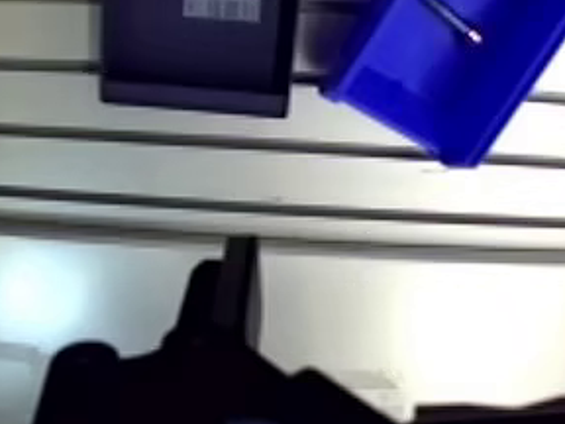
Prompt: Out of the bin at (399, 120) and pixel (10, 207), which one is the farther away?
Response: Pixel (10, 207) is further away.

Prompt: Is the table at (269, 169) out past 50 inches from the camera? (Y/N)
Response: N

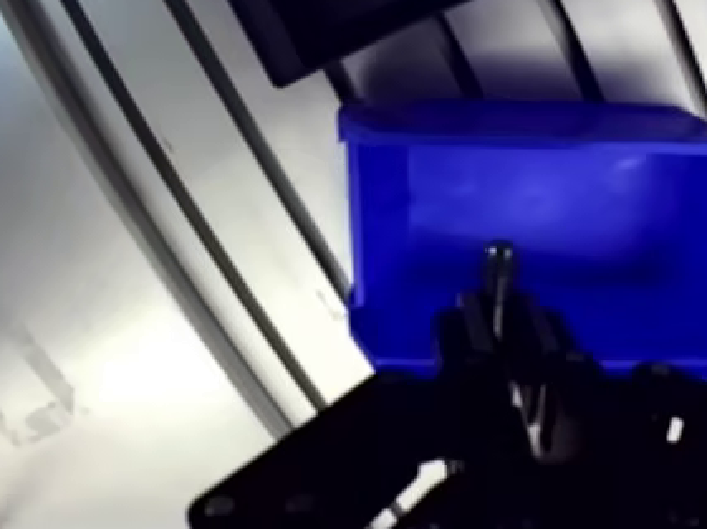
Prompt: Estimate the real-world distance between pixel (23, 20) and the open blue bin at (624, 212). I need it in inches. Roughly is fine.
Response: My estimate is 13 inches.

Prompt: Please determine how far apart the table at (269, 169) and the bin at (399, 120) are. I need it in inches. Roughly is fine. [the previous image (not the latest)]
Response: They're about 4 inches apart.

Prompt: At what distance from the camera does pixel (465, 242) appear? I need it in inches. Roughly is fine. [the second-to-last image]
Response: I'd say 22 inches.

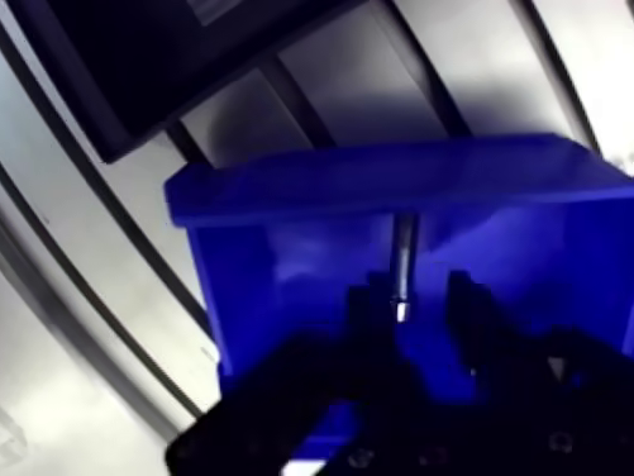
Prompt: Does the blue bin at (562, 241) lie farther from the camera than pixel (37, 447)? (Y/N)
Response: N

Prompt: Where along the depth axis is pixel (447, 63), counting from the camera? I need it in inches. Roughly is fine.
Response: The camera is 7 inches from pixel (447, 63).

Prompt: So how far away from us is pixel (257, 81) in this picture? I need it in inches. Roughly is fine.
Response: 7 inches.

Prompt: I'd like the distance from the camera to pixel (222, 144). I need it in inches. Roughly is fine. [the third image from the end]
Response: It's 21 inches away.

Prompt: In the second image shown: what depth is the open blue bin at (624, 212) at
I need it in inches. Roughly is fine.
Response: Somewhere near 11 inches.

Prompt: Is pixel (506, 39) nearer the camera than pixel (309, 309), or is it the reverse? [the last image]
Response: It looks like pixel (506, 39) is nearer.

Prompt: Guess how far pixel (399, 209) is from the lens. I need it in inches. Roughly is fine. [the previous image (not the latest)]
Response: About 12 inches.

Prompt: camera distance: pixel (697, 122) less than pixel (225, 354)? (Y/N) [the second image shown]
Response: Y

